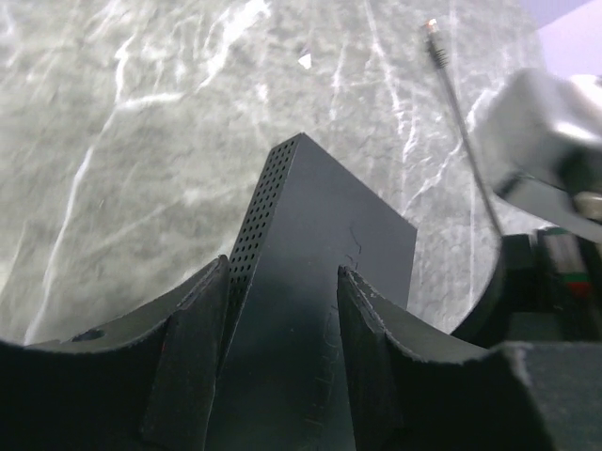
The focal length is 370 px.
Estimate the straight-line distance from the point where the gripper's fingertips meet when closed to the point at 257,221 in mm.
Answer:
29

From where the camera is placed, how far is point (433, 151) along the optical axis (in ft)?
1.015

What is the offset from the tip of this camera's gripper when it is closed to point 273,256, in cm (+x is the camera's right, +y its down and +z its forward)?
(-0.5, -0.6, 0.4)

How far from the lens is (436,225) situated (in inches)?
11.41

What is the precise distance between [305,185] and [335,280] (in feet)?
0.150

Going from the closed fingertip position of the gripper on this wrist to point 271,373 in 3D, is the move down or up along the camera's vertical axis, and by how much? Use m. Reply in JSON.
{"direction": "down", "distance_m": 0.039}

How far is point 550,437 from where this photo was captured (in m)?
0.029

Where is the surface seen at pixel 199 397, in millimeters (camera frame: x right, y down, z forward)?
(-28, 48, 103)

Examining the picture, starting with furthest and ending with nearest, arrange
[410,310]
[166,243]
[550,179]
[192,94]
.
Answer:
[410,310]
[192,94]
[166,243]
[550,179]

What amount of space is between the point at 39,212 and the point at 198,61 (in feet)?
0.324

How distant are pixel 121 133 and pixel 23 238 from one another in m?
0.052

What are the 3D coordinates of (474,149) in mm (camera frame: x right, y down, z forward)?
(176, -79, 368)

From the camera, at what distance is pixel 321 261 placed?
16.4 cm

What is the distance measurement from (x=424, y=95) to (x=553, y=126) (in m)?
0.265

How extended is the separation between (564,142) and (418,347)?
0.173 ft

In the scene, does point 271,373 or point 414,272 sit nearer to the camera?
point 271,373

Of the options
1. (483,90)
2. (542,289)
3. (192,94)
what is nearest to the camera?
(542,289)

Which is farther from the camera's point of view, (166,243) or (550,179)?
(166,243)

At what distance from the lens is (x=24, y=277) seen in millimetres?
116

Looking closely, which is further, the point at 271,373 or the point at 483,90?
the point at 483,90

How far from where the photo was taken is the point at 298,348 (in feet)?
0.500

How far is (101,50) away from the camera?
145 millimetres

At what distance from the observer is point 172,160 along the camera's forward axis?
6.15 inches

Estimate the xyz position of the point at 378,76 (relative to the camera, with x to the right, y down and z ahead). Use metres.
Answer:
(0.059, -0.114, 0.276)

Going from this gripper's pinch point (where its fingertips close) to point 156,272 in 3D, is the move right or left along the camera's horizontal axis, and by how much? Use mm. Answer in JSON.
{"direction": "left", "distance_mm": 50}

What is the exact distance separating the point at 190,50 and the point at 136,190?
7.6 cm

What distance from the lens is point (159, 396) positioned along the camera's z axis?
0.075 m
